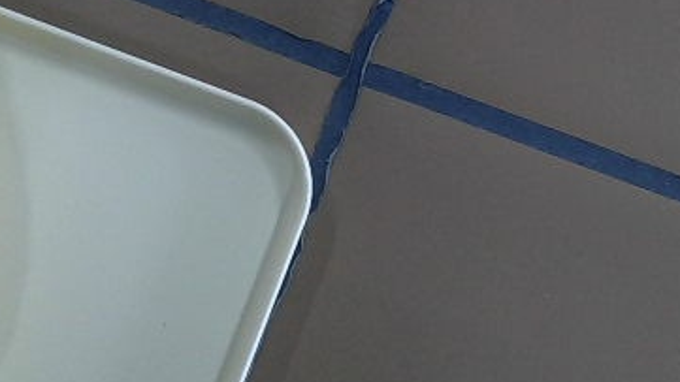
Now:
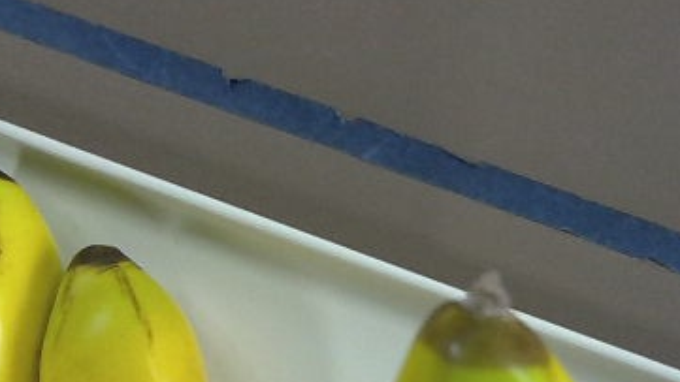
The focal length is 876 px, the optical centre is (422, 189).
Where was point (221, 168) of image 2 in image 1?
out of view
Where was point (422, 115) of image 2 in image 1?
out of view
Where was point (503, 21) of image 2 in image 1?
out of view
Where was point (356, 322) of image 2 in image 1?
[28, 69]
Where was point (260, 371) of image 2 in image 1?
out of view
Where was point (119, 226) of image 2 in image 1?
out of view
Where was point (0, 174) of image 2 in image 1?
out of view
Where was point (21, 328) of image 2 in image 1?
out of view
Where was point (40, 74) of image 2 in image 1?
out of view
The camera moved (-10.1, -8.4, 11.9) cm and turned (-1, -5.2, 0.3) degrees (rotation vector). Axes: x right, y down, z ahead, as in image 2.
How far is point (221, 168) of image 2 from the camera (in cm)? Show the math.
Match in image 1: out of view, so can't triangulate
Estimated depth: about 22.5 cm
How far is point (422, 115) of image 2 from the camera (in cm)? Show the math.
Match in image 1: out of view, so can't triangulate
Estimated depth: about 22.5 cm
